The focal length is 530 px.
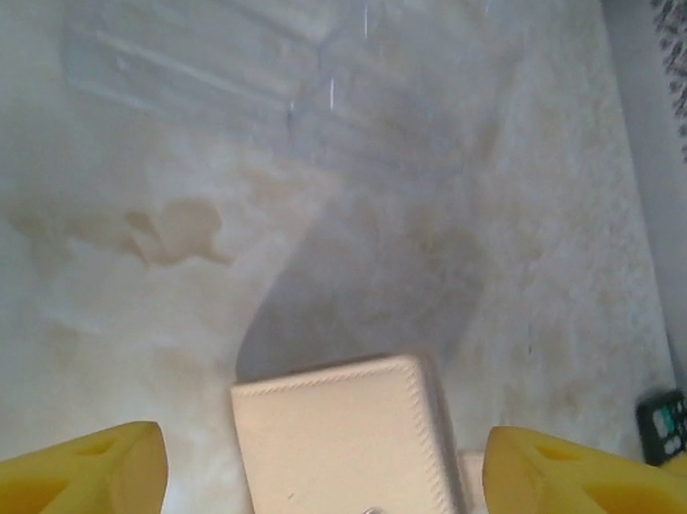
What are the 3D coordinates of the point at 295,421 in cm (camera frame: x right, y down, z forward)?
(-1.7, 5.7, 17.9)

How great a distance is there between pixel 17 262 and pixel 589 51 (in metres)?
0.627

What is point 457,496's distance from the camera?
0.547ft

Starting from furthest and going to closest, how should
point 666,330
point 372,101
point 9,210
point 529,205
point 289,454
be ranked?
1. point 666,330
2. point 529,205
3. point 372,101
4. point 289,454
5. point 9,210

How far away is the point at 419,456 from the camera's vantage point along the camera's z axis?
6.49 inches

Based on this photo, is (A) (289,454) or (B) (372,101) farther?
(B) (372,101)

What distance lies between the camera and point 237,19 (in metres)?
0.238

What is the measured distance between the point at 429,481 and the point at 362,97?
20.5 cm

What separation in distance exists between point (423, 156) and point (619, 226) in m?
0.333

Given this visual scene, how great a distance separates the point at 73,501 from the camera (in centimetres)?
6.3

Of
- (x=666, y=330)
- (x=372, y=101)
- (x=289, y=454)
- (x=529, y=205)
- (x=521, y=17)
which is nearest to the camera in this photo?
(x=289, y=454)

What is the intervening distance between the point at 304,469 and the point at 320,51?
20.6 centimetres

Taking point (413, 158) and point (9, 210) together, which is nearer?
point (9, 210)

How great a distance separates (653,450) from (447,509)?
1.343 feet

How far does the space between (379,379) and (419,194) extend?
16.6cm

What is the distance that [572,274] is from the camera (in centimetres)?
44.5

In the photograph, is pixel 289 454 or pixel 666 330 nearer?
pixel 289 454

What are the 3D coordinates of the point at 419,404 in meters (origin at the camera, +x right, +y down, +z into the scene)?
(0.024, 0.046, 0.165)

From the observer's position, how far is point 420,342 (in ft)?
0.940

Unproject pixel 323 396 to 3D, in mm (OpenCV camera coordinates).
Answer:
(-7, 47, 175)

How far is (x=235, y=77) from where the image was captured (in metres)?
0.231

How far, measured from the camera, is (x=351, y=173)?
0.897 feet

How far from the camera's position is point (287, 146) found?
0.803 feet
